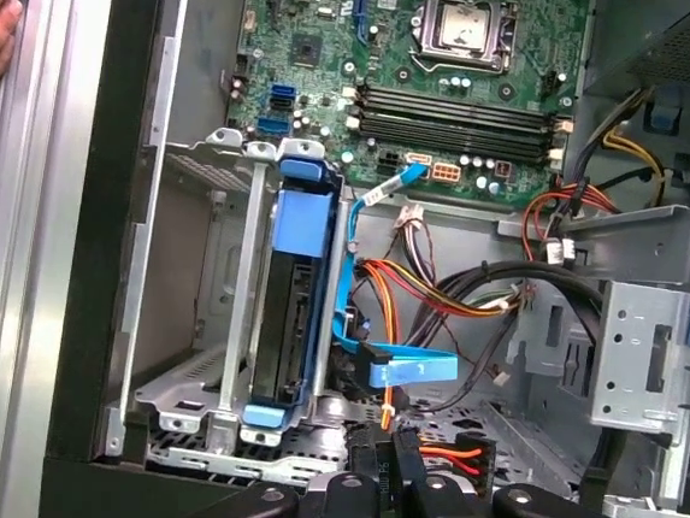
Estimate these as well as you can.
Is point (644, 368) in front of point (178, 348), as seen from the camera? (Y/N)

Y.

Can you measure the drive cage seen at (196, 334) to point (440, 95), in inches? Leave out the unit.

9.9

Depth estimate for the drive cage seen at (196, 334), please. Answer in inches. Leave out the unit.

14.1

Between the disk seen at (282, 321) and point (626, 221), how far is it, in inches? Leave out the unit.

7.3

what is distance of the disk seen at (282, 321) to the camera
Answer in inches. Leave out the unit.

8.3

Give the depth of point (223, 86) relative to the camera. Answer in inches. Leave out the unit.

13.2

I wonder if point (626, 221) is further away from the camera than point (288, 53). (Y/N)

N.

